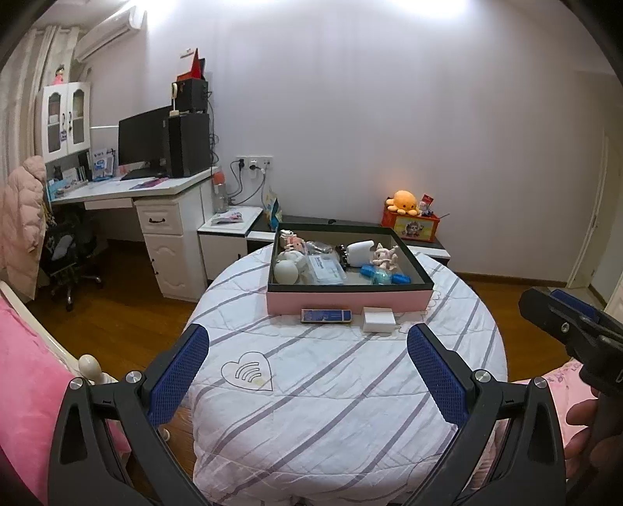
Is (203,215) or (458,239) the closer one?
(203,215)

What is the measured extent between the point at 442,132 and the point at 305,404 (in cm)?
162.2

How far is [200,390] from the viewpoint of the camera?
9.72 inches

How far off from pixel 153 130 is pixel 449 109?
1.925 m

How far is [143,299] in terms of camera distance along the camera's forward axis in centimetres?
132.5

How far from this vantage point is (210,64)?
3.601 feet

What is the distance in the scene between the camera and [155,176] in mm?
1216

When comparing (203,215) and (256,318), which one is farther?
(203,215)

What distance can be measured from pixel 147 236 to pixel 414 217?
60.50 inches

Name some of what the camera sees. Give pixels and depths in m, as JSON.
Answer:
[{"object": "white desk", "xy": [156, 202], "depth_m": 1.032}, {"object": "striped white cover", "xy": [343, 389], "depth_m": 0.260}, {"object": "flat blue case", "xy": [326, 315], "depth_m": 0.361}, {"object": "white charger block", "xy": [379, 319], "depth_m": 0.347}]

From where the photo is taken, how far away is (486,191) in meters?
1.335

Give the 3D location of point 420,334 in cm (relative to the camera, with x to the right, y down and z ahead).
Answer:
(5.1, 3.5, 9.4)

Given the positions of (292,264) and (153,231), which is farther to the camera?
(153,231)

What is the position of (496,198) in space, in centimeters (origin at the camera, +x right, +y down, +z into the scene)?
(143.6, -43.4, 134.4)

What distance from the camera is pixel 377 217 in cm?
153.8

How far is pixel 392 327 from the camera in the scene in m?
0.343

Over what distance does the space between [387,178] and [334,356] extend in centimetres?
135.6

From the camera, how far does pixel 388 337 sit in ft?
1.111
